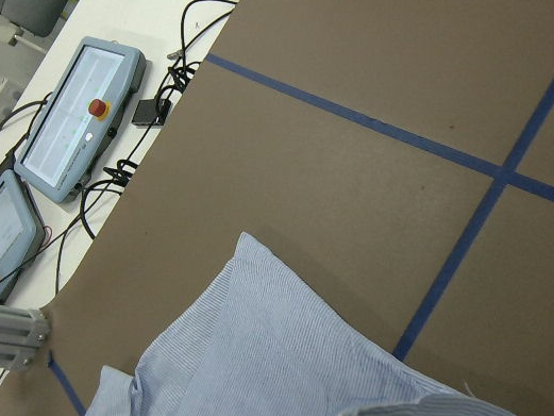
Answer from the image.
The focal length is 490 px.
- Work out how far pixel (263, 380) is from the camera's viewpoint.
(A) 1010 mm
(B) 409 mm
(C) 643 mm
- B
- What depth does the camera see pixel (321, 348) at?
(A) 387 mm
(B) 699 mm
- A
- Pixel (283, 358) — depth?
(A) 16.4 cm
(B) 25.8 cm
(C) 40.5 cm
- C
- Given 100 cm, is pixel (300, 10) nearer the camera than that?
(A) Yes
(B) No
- A
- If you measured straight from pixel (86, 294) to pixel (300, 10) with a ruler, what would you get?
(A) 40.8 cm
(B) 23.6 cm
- A
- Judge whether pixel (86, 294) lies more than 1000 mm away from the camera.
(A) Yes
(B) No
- B
